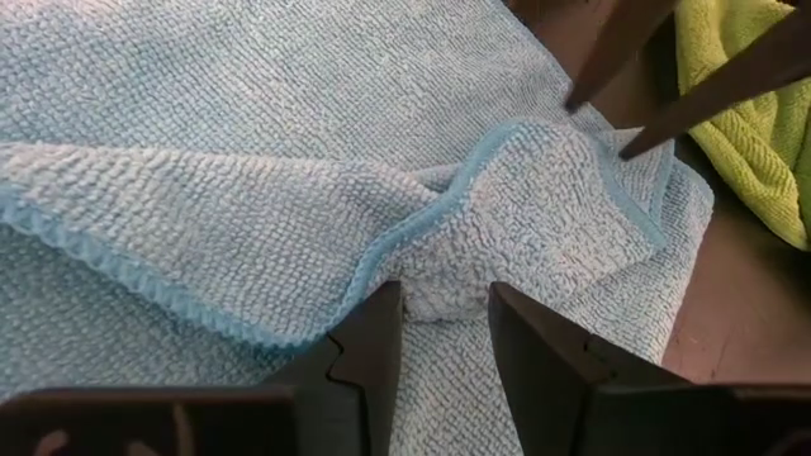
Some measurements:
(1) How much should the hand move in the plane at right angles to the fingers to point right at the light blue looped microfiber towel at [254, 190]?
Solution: Pointing the fingers straight at the light blue looped microfiber towel at [254, 190] calls for a shift of 5 cm left and 3 cm up.
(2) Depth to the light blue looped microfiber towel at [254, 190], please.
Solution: The photo places the light blue looped microfiber towel at [254, 190] at a depth of 10 cm.
